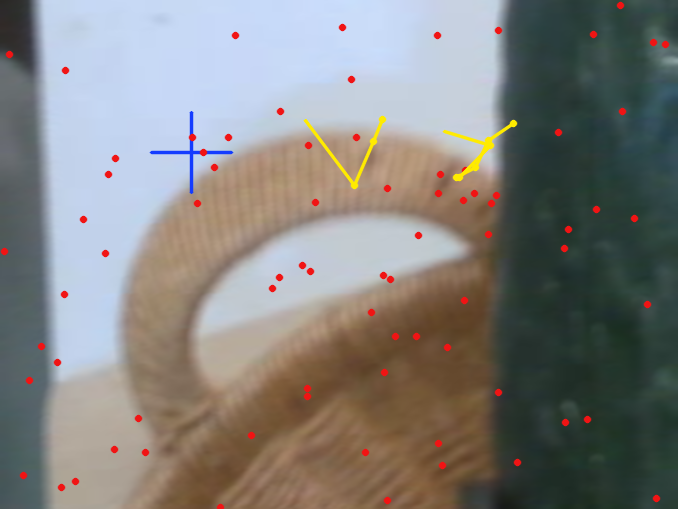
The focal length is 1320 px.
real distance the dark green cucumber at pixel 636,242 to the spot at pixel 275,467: 21.0 cm.
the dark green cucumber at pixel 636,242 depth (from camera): 14.8 cm.
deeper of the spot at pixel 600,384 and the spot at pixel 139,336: The spot at pixel 139,336.
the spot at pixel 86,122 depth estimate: 50.3 cm.
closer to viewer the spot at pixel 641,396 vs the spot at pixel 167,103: The spot at pixel 641,396.
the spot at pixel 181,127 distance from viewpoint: 48.3 cm.
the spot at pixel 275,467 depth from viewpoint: 34.3 cm.
